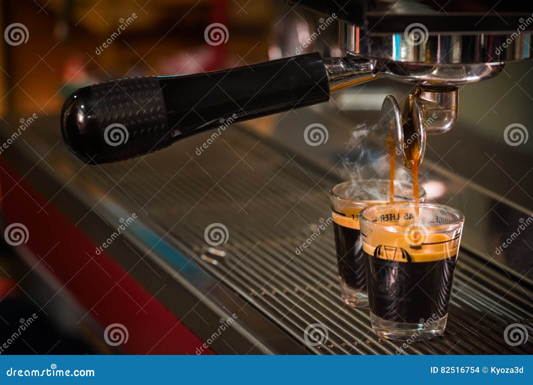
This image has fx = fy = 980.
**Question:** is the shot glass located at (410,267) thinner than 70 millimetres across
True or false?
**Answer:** true

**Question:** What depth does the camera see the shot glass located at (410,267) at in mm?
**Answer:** 451 millimetres

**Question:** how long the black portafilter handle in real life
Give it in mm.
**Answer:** 115 millimetres

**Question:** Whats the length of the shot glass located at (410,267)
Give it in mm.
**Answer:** 64 millimetres

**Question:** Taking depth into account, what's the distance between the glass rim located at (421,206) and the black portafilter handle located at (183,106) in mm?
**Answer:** 132 millimetres

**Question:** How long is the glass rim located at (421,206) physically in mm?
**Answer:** 49 millimetres

